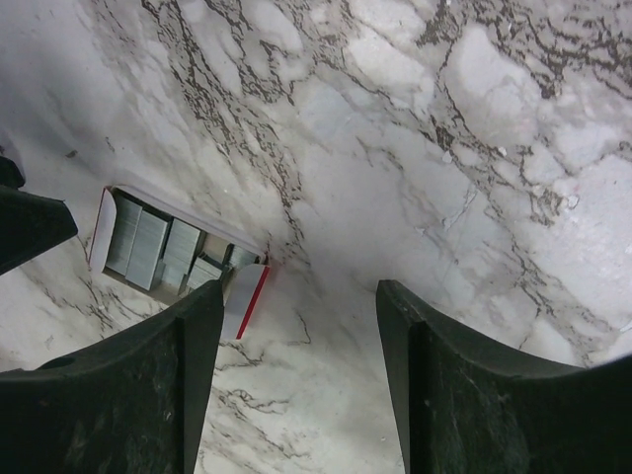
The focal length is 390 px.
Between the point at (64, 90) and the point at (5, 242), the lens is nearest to the point at (5, 242).
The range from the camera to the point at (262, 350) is 0.174 metres.
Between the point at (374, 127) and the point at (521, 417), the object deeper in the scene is the point at (374, 127).
